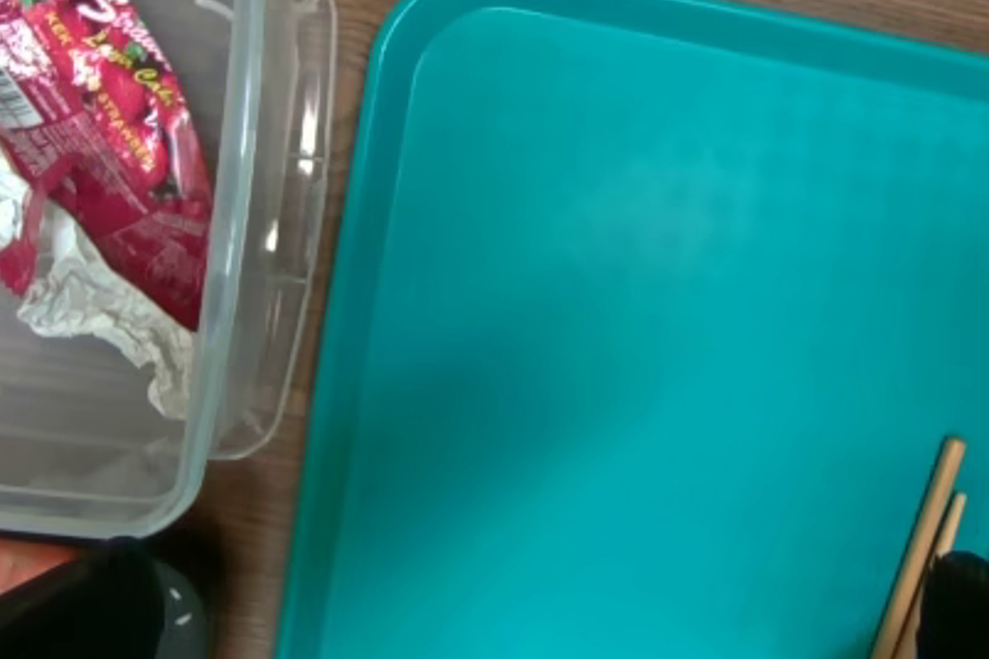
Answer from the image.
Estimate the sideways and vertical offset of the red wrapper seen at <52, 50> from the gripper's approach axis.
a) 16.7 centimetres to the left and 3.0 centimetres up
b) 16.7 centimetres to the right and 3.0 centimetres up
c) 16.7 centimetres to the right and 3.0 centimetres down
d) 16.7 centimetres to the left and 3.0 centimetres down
a
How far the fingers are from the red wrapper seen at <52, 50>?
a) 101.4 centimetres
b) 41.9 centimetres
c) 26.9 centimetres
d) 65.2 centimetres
c
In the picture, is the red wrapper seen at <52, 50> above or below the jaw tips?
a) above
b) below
a
